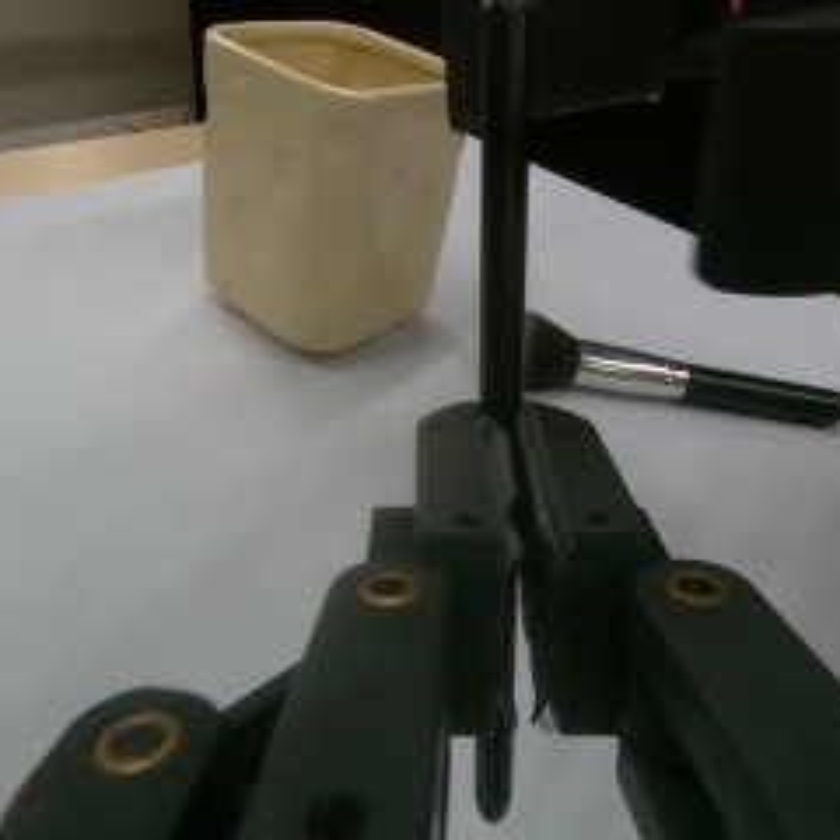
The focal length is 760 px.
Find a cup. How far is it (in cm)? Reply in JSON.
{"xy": [330, 141], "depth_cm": 25.3}
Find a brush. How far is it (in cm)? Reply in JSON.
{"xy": [568, 362], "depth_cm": 31.6}
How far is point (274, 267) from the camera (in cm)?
28.7
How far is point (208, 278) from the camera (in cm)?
31.8
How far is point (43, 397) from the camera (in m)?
0.26
